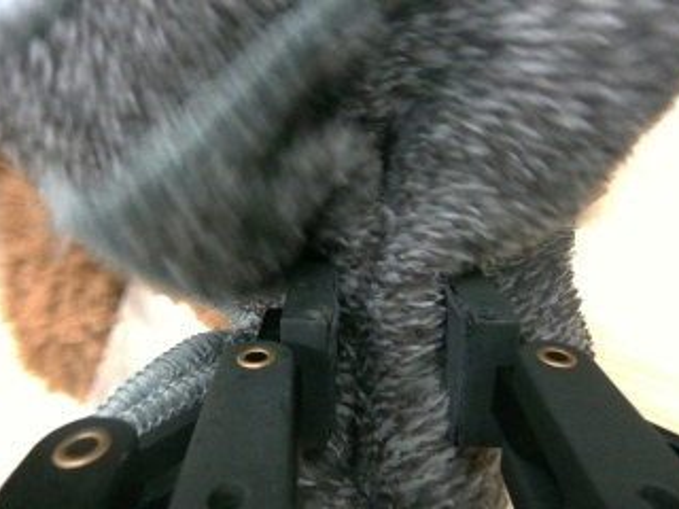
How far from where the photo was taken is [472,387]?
77 millimetres

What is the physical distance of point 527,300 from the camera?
9.9 cm

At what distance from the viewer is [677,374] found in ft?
0.517

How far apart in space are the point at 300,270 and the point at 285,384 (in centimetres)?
3.2

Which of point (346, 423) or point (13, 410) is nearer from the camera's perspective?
point (346, 423)

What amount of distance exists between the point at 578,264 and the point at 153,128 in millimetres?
160

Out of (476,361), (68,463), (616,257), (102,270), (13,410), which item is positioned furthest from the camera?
(13,410)

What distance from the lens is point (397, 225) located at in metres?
0.088

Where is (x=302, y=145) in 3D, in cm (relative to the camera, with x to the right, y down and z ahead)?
(-0.7, -2.0, 8.6)

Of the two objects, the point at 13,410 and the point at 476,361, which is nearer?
the point at 476,361

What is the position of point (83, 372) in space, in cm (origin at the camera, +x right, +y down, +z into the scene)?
(-8.6, 4.0, 15.4)

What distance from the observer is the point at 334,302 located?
0.082m

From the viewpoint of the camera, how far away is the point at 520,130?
77 mm

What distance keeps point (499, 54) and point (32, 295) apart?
156mm

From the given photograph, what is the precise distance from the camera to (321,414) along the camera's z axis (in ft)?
0.256

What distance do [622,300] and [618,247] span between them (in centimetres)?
2.1

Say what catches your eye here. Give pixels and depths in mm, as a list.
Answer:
- grey knitted cloth (402,158): 86 mm

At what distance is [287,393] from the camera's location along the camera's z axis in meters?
0.063
